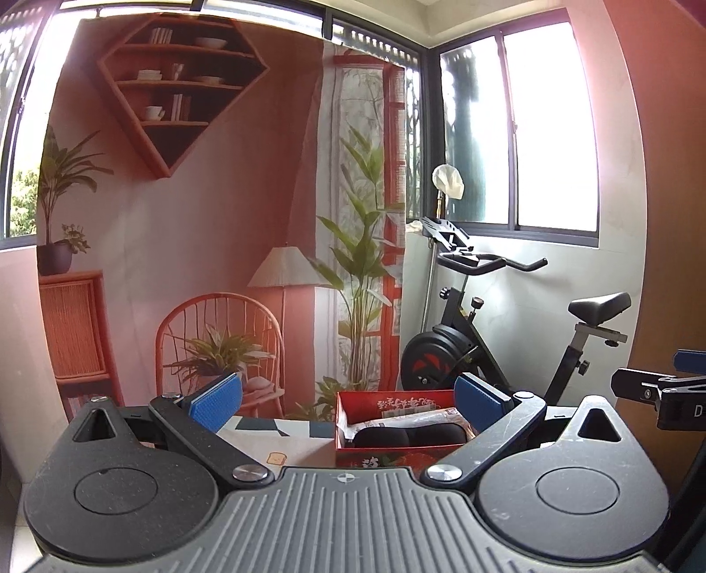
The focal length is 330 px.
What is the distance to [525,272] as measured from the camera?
4.449ft

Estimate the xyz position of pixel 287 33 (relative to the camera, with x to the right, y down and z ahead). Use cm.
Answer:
(-19.8, -89.0, 83.4)

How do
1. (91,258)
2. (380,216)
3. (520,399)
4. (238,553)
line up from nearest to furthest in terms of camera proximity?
(238,553) < (520,399) < (91,258) < (380,216)

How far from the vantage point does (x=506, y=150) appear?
1.502 meters

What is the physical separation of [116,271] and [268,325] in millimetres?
497

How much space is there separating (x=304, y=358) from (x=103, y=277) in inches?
27.32

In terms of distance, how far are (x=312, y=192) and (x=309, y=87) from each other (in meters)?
0.372

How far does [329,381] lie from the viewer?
117.2cm

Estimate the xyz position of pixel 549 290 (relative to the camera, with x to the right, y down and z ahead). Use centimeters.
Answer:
(89.4, -3.1, 125.7)

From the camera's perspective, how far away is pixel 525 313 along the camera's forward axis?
4.505 feet

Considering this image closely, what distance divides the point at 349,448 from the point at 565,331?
3.723 feet

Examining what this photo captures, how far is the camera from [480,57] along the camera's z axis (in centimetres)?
150.0

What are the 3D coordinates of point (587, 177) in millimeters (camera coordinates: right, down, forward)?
(1115, -554, 1145)

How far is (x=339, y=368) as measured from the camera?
1.187 metres

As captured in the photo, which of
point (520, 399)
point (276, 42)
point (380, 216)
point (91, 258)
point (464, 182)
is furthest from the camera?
point (464, 182)

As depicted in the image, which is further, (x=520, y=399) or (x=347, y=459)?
(x=347, y=459)

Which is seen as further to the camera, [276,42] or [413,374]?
[413,374]

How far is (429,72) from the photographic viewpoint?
174.4 cm

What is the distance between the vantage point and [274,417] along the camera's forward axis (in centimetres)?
107.7

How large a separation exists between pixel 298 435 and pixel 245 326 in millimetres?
379

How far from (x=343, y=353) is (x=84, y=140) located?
1.103m

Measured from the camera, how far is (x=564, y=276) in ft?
3.905

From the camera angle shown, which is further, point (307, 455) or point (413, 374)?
point (413, 374)
